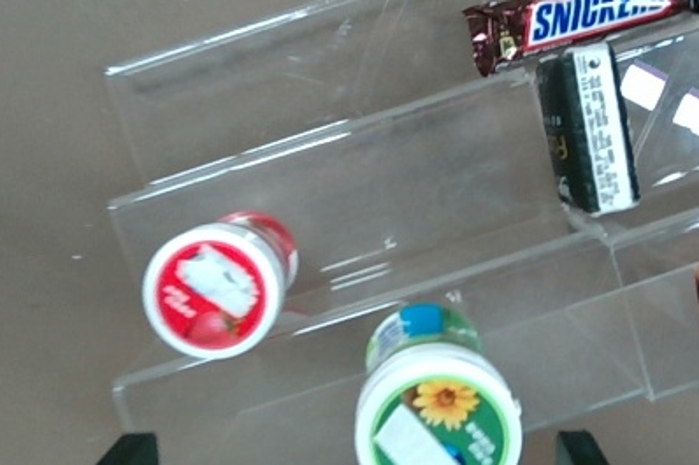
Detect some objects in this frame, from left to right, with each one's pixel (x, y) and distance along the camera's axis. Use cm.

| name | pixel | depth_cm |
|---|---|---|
| white jar red lid | [211, 292] | 27.3 |
| Snickers candy bar | [585, 123] | 29.9 |

